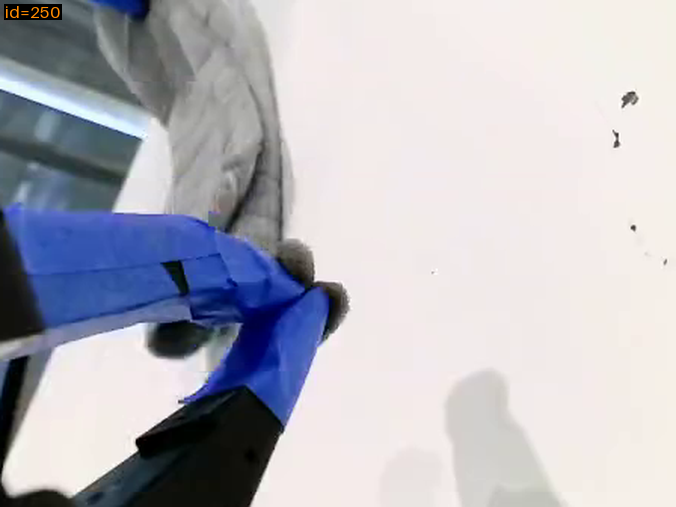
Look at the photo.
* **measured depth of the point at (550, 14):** 16.0 cm.
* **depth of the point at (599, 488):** 11.6 cm.
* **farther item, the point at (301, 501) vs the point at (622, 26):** The point at (301, 501).
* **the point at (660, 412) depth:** 11.0 cm.
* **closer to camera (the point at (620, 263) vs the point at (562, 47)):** The point at (620, 263).
